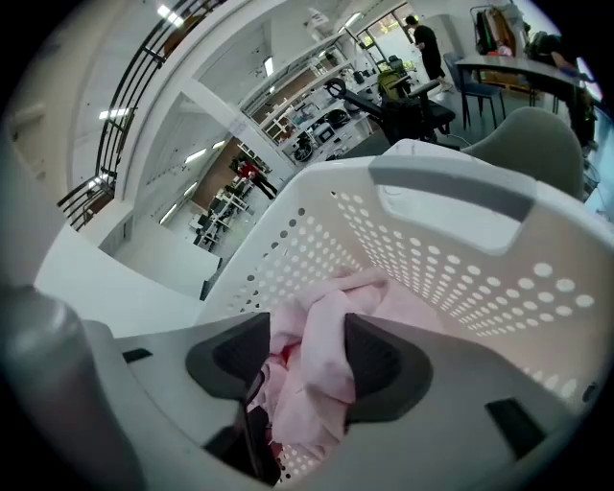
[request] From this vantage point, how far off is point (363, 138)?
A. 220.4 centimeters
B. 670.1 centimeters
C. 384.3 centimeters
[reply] A
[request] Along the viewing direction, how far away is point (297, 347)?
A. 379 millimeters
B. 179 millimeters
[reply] B
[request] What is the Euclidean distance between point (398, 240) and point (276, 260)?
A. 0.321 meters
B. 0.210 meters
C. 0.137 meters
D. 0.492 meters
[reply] C
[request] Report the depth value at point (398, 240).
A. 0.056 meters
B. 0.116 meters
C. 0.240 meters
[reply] B
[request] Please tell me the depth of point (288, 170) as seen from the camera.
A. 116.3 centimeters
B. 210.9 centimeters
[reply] B
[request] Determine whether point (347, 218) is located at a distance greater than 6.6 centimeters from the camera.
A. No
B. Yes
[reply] B
